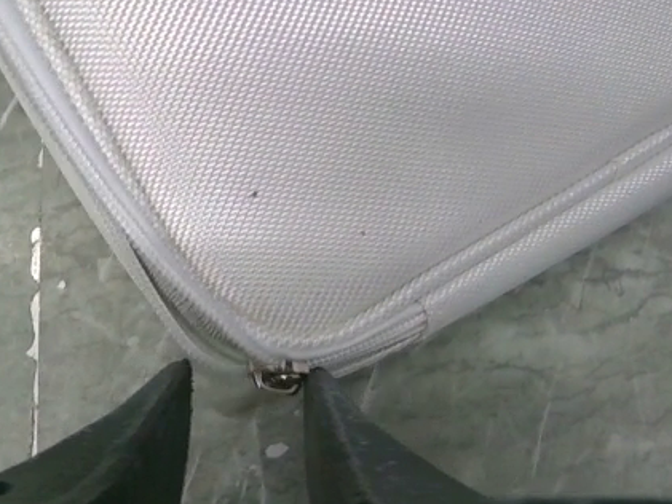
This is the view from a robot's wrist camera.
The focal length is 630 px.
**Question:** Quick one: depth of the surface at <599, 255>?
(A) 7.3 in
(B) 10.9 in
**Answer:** (B) 10.9 in

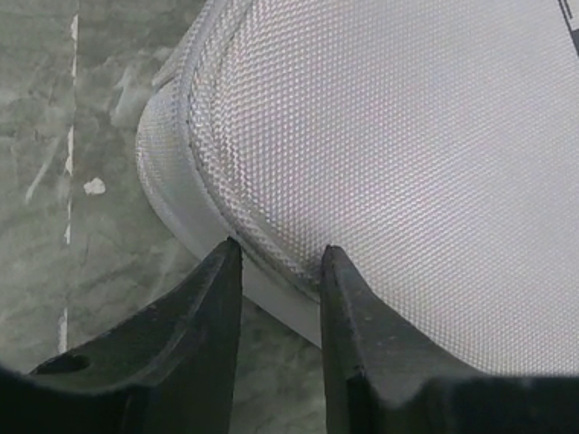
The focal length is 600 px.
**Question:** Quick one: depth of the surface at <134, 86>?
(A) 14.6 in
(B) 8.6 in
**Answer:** (B) 8.6 in

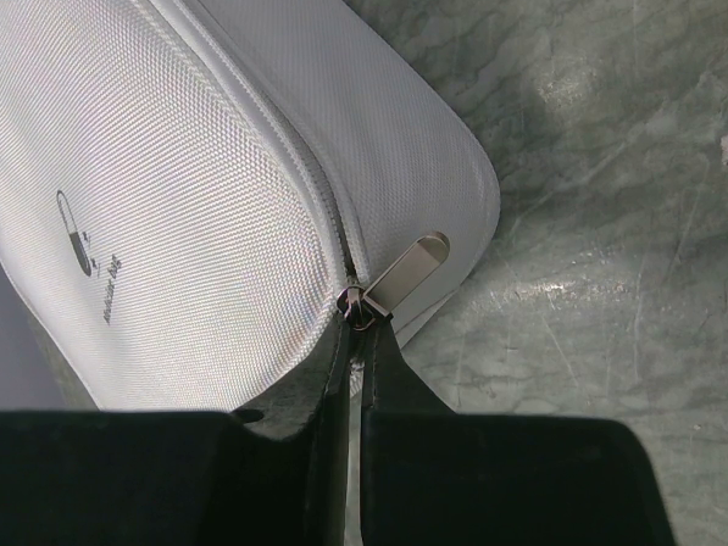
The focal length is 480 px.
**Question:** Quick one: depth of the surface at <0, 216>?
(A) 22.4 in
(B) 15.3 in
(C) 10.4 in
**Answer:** (C) 10.4 in

